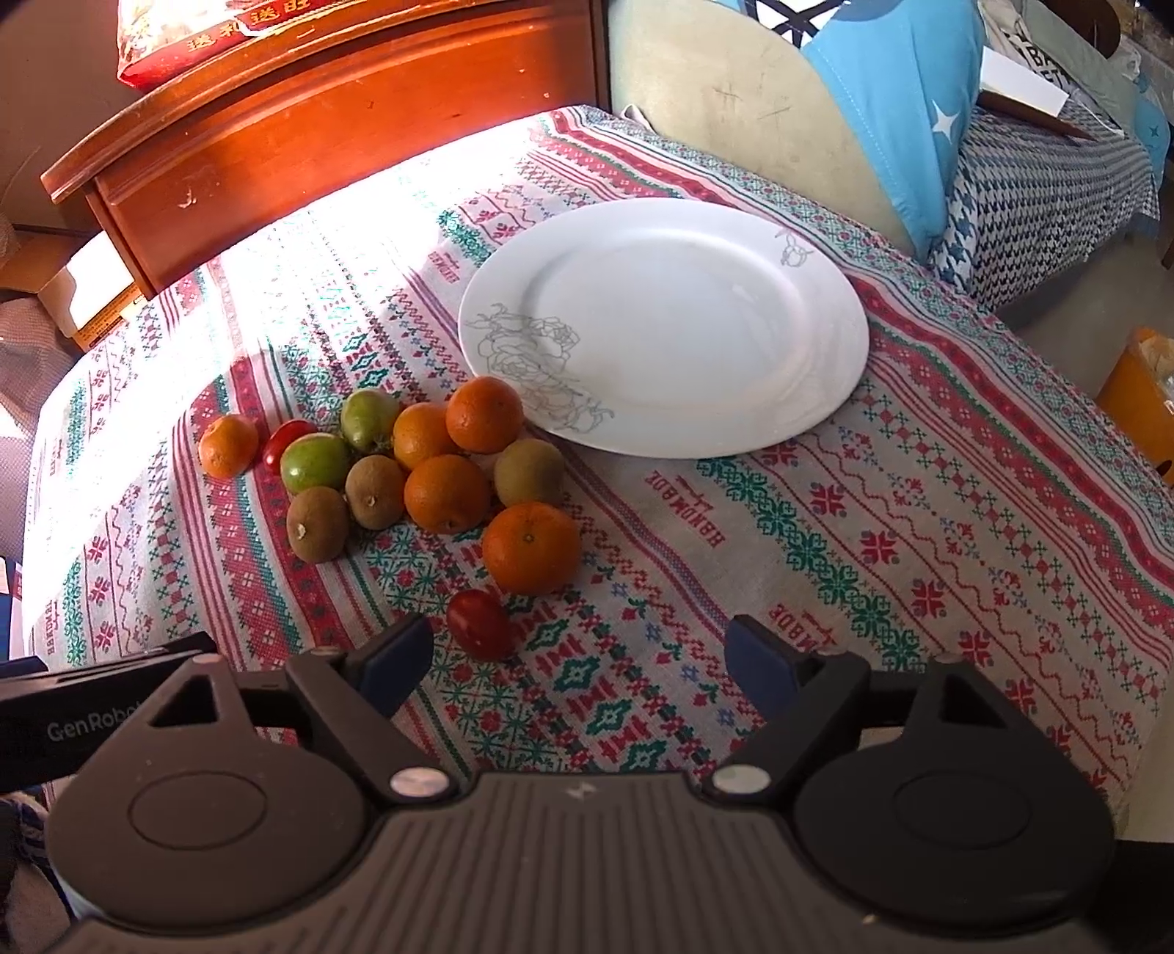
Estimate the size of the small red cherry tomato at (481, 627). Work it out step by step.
Real size ≈ 2.6 cm
Opposite edges: (459, 593), (501, 659)
Size in pixels = √((501 - 459)² + (659 - 593)²) = 78 px
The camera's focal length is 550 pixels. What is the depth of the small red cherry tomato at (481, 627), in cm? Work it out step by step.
Distance from the camera = focal length × real size / size in pixels = 550 × 2.6 / 78 = 18.3 cm
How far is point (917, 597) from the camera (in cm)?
17.3
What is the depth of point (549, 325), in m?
0.26
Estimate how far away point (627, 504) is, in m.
0.20
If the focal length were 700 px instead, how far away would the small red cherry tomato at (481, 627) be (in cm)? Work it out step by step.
Distance from the camera = focal length × real size / size in pixels = 700 × 2.6 / 78 = 23.3 cm
